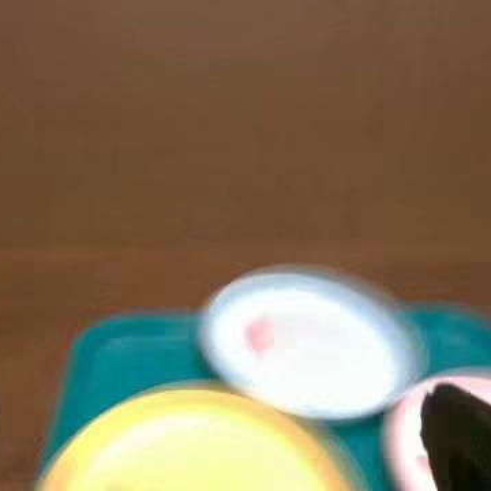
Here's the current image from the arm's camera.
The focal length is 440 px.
Ignoring sideways offset, the yellow-green plate near 197,437 is ahead of the fingertips along the gripper's pointing direction by 15.4 cm.
Looking through the wrist camera, the vertical separation between the gripper's forward line and the yellow-green plate near 197,437 is 19.0 cm down.
Laterally, the yellow-green plate near 197,437 lies away from the gripper tips by 0.8 cm to the left.
